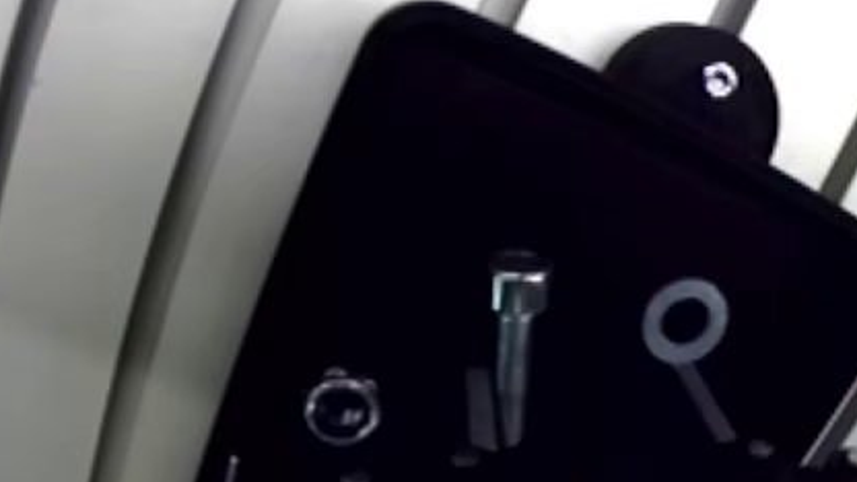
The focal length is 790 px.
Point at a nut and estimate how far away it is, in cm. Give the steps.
Pixel: (338, 412)
Edges: (308, 397), (380, 421)
Span in the image = sqrt((380 - 308)^2 + (421 - 397)^2) = 76 px
Physical span: about 1.8 cm
Distance = focal length * physical span / span in the image = 790 * 1.8 / 76 = 18.7 cm
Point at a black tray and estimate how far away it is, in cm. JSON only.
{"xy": [439, 157], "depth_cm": 16.8}
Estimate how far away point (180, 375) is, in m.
0.197
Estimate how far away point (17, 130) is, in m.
0.171
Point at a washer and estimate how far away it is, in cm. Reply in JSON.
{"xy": [684, 322], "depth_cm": 19.3}
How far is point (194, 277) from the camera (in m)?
0.186
